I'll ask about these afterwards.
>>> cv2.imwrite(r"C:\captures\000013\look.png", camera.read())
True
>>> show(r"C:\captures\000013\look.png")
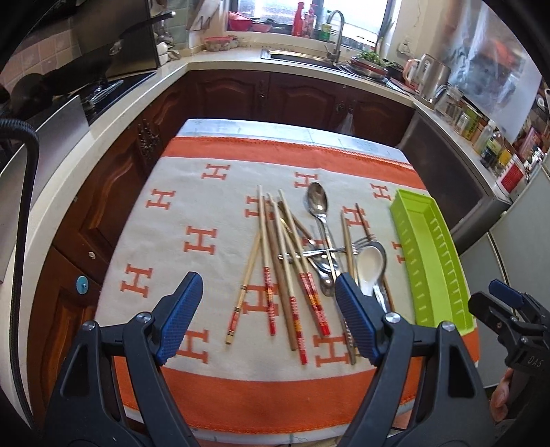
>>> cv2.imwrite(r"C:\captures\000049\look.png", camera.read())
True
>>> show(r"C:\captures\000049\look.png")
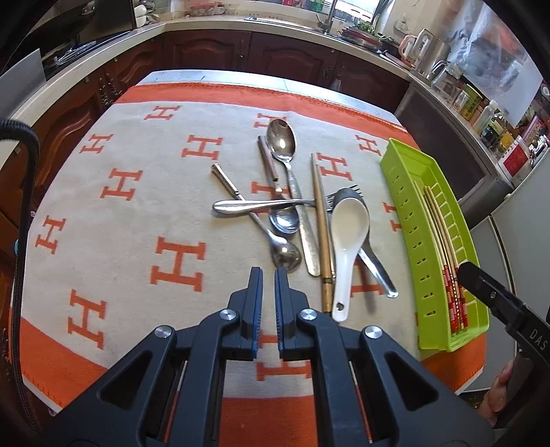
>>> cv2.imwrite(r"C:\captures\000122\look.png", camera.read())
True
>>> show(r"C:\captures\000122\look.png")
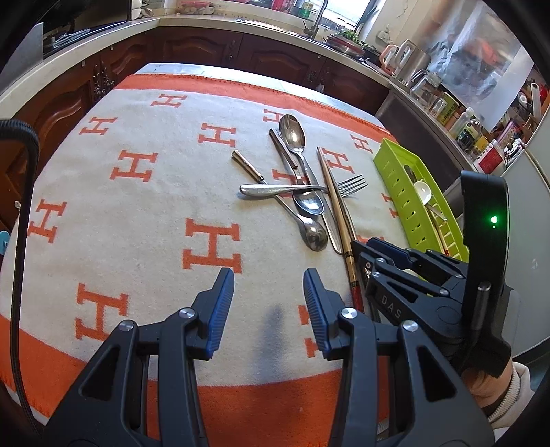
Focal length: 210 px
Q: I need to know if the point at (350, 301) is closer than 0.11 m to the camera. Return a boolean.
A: false
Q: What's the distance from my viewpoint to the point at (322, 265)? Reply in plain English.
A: The camera is separated from the point at (322, 265) by 0.182 m.
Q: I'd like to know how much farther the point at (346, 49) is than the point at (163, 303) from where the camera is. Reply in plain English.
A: The point at (346, 49) is farther from the camera than the point at (163, 303) by 0.674 m.
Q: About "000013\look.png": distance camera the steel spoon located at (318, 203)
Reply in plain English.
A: The photo places the steel spoon located at (318, 203) at a depth of 0.348 m.
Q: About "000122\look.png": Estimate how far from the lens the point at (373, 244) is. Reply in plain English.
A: Measured from the camera, the point at (373, 244) is 0.200 m away.
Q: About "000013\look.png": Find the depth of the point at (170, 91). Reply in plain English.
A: The range from the camera to the point at (170, 91) is 0.603 m.
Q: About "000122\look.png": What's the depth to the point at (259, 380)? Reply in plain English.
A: The point at (259, 380) lies at roughly 0.112 m from the camera.
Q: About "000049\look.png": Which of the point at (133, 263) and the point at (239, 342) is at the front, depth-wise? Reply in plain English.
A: From the camera's viewpoint, the closer of the point at (133, 263) and the point at (239, 342) is the point at (239, 342).
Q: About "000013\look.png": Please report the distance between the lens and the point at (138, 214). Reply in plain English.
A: The point at (138, 214) has a depth from the camera of 0.305 m.
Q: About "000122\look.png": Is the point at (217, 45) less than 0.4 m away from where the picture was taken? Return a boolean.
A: false
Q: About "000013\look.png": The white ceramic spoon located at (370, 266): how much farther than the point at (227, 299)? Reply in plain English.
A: The white ceramic spoon located at (370, 266) is farther from the camera than the point at (227, 299) by 0.037 m.
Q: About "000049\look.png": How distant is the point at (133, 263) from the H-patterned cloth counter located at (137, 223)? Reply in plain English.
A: The actual distance between the H-patterned cloth counter located at (137, 223) and the point at (133, 263) is close to 0.040 m.
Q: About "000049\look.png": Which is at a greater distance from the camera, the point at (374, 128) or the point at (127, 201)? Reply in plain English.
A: Between the point at (374, 128) and the point at (127, 201), the one lying at greater depth is the point at (374, 128).
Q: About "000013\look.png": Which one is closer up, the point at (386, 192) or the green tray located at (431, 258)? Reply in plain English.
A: Of the two, the point at (386, 192) and the green tray located at (431, 258), the one nearest the camera is the green tray located at (431, 258).
